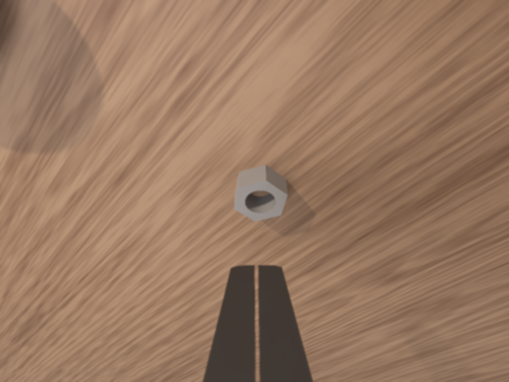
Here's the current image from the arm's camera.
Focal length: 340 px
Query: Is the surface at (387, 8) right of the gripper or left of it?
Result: Right
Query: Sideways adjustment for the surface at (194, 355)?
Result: Left: 2.3in
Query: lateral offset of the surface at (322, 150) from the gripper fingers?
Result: Right: 1.3in
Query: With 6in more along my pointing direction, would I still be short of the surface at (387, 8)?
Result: No
